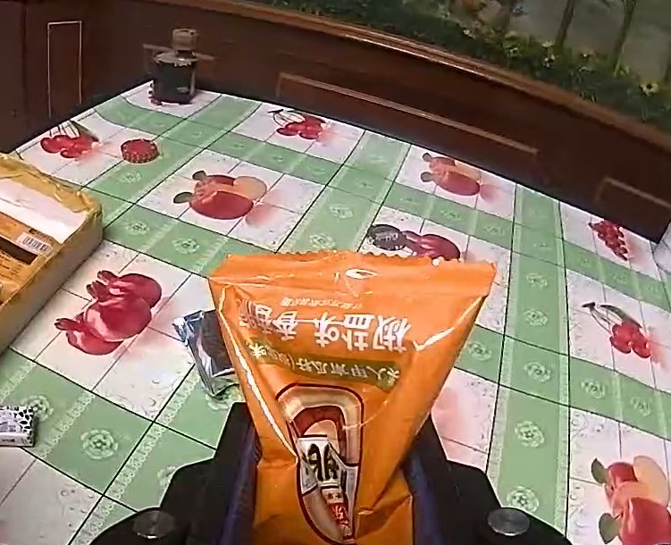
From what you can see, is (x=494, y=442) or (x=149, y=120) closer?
(x=494, y=442)

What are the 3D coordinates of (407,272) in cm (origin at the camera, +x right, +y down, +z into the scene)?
(1.4, 0.0, 10.6)

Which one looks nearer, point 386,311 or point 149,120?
point 386,311

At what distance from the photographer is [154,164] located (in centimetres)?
53.5

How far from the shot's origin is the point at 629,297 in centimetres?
52.4

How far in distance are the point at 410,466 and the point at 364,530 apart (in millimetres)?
15

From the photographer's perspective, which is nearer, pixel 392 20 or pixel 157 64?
pixel 157 64

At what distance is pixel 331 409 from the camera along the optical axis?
0.101 meters

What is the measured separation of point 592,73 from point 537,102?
0.590 feet

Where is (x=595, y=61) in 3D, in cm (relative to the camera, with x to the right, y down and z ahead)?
(65.0, -52.8, 119.3)

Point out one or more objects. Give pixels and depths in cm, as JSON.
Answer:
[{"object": "orange snack bag", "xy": [352, 369], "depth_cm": 10.0}, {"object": "bench", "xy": [544, 449], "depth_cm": 34.8}]

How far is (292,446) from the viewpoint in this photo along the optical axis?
0.334 feet

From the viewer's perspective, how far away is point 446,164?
658 millimetres

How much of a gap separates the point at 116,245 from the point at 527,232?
0.419m

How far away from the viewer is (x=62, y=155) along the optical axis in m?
0.517

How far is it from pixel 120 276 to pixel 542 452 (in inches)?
13.14

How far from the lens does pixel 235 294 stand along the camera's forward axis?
11.0cm

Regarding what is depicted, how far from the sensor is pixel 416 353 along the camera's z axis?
97 mm
